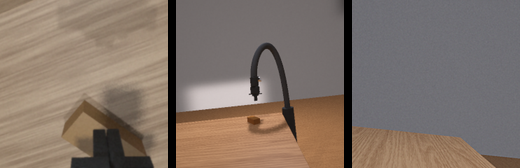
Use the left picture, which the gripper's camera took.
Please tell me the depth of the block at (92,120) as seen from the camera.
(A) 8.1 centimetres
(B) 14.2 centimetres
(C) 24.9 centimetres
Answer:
C
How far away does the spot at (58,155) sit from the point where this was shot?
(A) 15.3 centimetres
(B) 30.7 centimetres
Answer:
B
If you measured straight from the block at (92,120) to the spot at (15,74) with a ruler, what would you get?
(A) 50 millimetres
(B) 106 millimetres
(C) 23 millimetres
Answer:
B
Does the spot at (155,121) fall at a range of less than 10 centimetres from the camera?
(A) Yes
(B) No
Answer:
B
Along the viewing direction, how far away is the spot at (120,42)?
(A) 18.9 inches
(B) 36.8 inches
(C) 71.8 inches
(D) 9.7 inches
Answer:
D
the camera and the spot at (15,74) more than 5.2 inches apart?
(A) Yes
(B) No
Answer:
A
